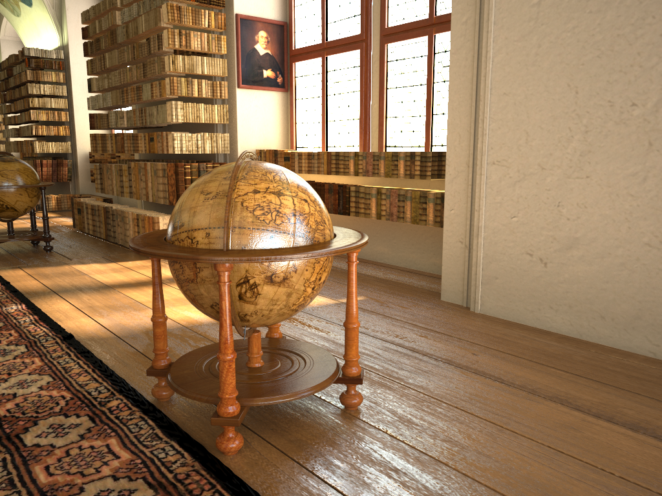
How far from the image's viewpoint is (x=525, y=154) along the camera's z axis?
15.3 ft

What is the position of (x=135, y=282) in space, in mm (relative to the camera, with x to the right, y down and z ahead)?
(-2189, 259, 6417)

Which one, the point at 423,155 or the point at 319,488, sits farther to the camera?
the point at 423,155

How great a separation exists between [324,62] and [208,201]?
5.63 meters

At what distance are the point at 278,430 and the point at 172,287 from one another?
351 centimetres

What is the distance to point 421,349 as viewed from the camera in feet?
13.9

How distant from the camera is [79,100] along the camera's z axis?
1416 centimetres

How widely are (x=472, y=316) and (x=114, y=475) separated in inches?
135

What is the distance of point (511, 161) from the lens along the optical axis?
476 cm

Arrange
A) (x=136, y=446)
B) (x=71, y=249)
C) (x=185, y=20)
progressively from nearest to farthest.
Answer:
1. (x=136, y=446)
2. (x=185, y=20)
3. (x=71, y=249)

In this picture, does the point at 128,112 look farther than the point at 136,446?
Yes

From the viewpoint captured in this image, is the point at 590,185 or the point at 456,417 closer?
the point at 456,417

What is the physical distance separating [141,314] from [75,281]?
5.86 feet

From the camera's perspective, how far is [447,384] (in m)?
3.59

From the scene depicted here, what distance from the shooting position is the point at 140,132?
10780mm

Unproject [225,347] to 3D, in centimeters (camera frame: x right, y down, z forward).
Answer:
(-49, 41, 265)

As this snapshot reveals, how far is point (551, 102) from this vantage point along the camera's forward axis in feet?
14.5

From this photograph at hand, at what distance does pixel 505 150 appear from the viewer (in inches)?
188

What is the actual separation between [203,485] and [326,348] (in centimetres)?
189

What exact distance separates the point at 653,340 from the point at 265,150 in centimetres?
568

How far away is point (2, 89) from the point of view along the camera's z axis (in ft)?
51.3

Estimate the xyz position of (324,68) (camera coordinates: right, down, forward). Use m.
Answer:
(-0.09, -2.62, 7.86)

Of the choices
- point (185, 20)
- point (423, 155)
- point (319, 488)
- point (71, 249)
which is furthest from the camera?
point (71, 249)
